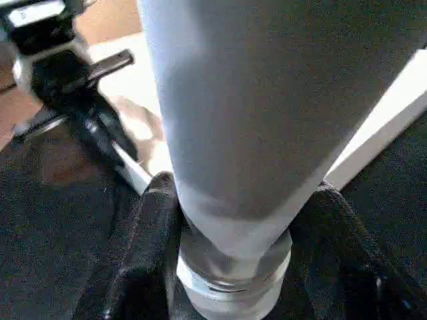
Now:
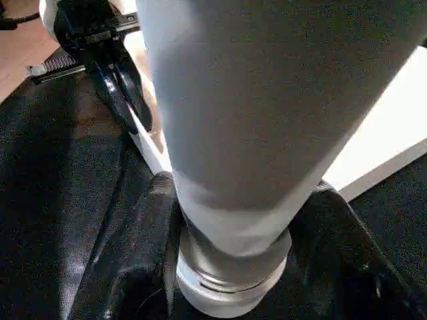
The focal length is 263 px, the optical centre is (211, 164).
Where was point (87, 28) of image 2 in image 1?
[63, 80]
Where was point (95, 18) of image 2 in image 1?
[67, 70]
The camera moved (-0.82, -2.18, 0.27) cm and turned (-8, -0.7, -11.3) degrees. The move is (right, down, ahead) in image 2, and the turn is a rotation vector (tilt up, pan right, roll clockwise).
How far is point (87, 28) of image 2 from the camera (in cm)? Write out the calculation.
Same point in image 1: (63, 80)
Lens distortion: small
Without the rotation = (63, 80) rotated by (8, 0.7, 11.3) degrees = (82, 9)
Shift in y = 9 − 28 = -19 px
Pixels from centre = 9 − 164 = -155 px
Depth = (focal length × move down − pixels from centre × move ahead) / shift = (263 × (-2.18) − (-155) × 0.27) / (-19) = (-573.34 − (-41.85)) / (-19) = -531.49 / (-19) = 28.0 cm
